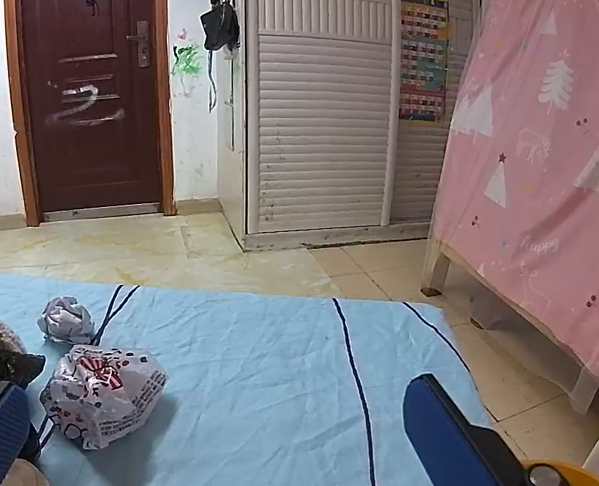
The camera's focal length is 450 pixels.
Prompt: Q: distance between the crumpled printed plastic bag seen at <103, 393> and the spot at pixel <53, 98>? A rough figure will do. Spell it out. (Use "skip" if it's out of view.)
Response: Two hundred forty-eight centimetres.

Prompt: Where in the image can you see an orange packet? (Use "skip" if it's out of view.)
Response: skip

